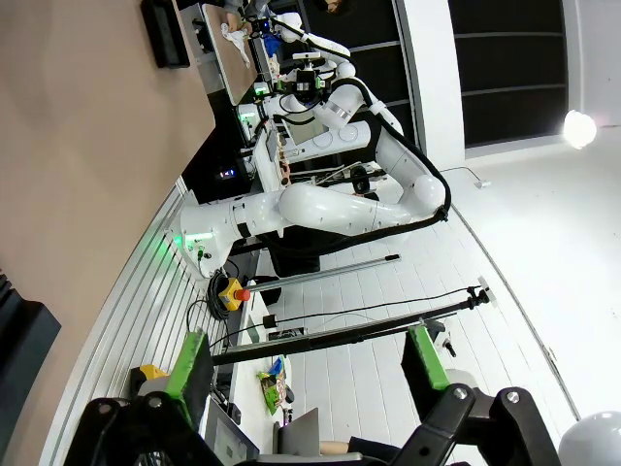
Compared with the spot at [286, 397], is the spot at [502, 263] closer to the camera? True or false?
false
how about the spot at [500, 367], is it farther than 100 centimeters from the camera
True or false?
true
How far off is the spot at [502, 263] from the spot at [500, 367]?
117 centimeters
